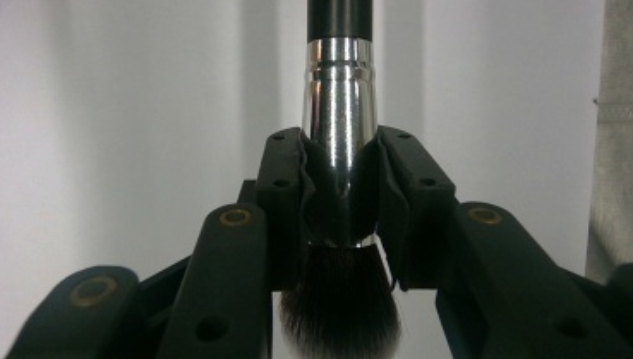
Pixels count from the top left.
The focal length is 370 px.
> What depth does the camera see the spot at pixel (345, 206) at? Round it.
It's about 9cm away.
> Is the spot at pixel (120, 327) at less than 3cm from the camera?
No.
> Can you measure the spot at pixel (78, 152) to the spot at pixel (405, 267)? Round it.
That's roughly 17cm.
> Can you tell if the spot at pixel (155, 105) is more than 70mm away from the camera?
Yes.
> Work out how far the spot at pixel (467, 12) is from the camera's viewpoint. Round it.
The depth is 18cm.
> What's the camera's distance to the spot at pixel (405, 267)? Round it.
I'd estimate 8cm.
